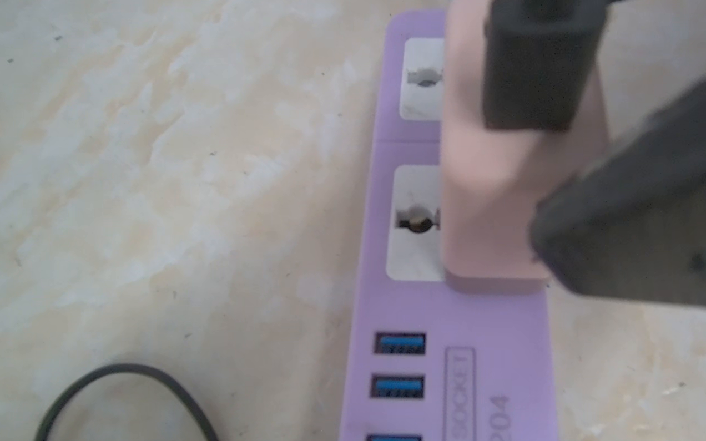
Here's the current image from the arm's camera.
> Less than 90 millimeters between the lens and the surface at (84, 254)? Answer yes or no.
no
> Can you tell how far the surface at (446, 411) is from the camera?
74 millimeters
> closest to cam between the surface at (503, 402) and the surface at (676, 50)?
the surface at (503, 402)
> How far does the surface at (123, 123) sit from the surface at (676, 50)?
233 millimeters
